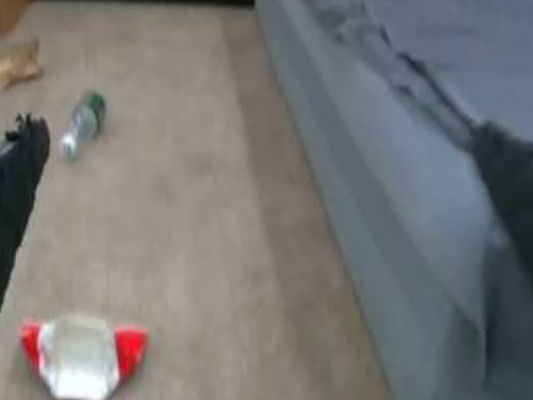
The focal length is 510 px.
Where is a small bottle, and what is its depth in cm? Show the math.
Pixel: (89, 113)
Opposite edges: (67, 158), (99, 95)
Size in the image = √((99 − 67)² + (158 − 95)²) = 71 px
Physical size ≈ 14.0 cm
Depth = focal length × physical size / size in the image = 510 × 14.0 / 71 = 100.6 cm
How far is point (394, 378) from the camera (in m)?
0.644
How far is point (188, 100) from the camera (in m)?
1.286
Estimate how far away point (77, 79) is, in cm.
134.0
